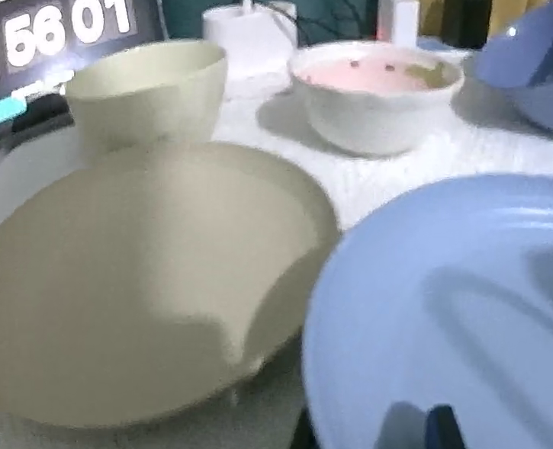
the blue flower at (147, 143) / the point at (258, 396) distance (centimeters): Not in the image.
the pink-lined bowl distance to camera (centimeters): 26.1
Euclidean the beige bowl at (147, 91)–the point at (78, 122) (centimeters): 6.3
the beige plate at (141, 287) depth value (centimeters): 22.8
depth at the point at (471, 14) (centimeters): 42.6
the point at (351, 7) → the point at (355, 261) length (centimeters): 43.1
